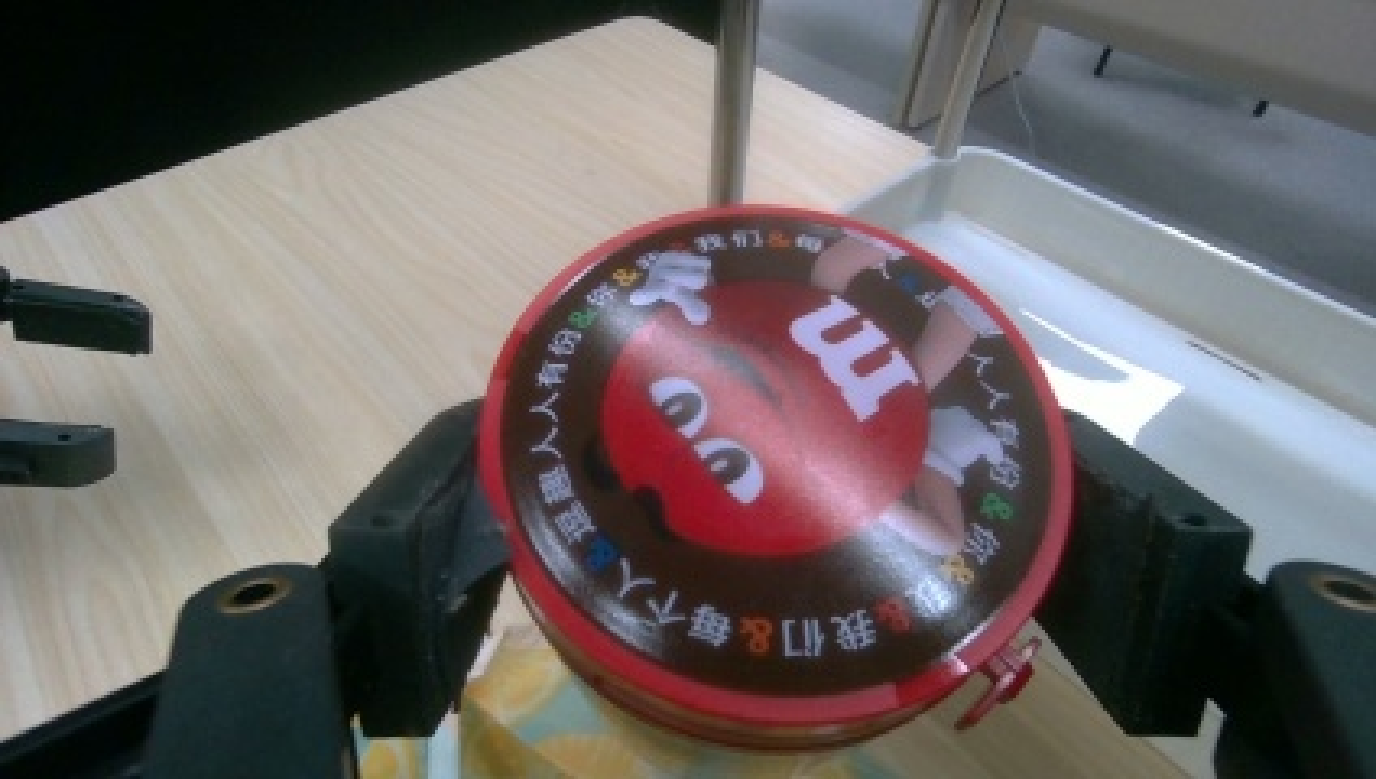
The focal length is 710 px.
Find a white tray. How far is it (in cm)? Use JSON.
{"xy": [1205, 358], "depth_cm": 32.3}
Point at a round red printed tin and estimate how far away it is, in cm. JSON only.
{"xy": [777, 449], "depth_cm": 7.8}
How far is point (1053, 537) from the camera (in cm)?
7.3
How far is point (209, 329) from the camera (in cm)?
37.6
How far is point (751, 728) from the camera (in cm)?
6.5
